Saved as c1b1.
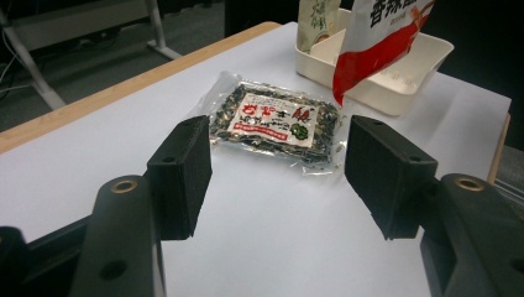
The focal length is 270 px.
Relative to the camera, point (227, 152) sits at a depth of 14.5 inches.
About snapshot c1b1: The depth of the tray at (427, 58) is 18.8 inches.
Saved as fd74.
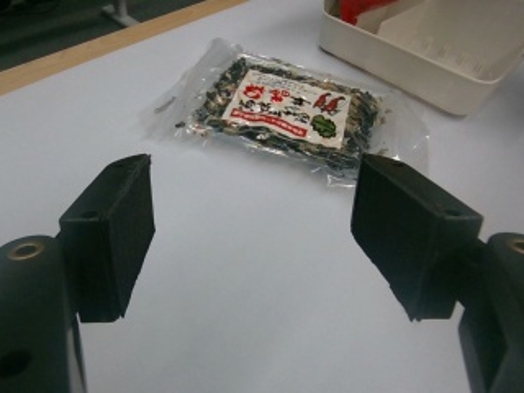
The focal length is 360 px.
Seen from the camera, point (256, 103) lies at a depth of 14.5 inches.
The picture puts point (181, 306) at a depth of 9.4 inches.
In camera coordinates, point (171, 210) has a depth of 11.4 inches.
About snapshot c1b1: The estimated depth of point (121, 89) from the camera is 19.1 inches.
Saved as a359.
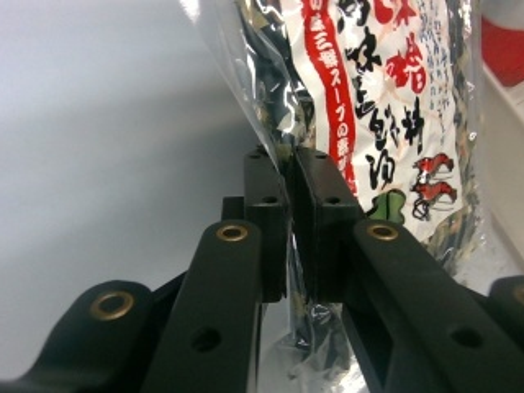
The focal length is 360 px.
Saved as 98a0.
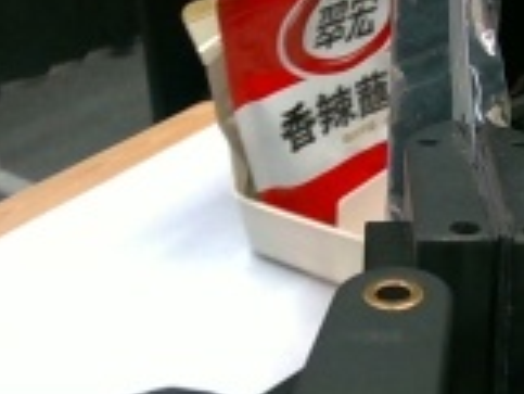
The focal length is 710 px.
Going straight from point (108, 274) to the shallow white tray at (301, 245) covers 5.2 inches.
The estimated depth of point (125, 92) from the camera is 99.6 inches.
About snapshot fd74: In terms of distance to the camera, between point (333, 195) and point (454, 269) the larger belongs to point (333, 195).
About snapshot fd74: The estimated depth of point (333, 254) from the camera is 11.2 inches.
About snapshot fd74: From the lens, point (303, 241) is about 11.4 inches away.
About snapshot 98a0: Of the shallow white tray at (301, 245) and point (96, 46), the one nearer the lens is the shallow white tray at (301, 245).
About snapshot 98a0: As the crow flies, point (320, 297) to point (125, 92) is 85.9 inches.
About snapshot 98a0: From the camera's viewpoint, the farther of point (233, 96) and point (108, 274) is point (108, 274).
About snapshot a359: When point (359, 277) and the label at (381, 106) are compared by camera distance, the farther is the label at (381, 106).
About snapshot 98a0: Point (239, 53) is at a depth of 15.2 inches.
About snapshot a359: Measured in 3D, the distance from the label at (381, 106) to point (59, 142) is 4.6 inches.
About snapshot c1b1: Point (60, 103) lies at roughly 55.9 inches from the camera.
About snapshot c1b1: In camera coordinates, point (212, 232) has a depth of 11.2 inches.
